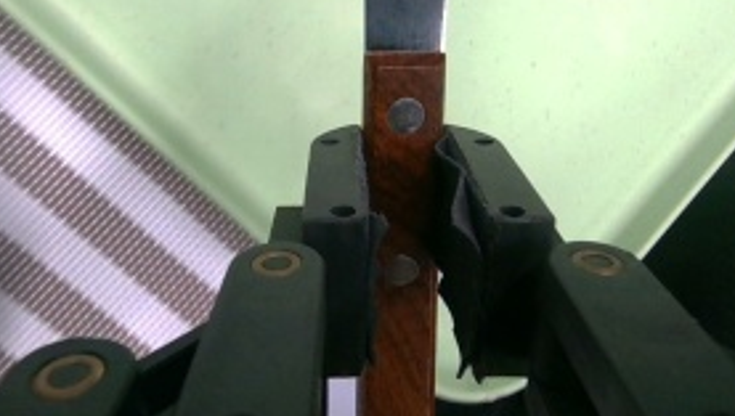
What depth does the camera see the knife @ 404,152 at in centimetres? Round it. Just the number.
9
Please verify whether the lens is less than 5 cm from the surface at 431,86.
No
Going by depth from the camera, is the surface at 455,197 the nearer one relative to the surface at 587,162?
Yes
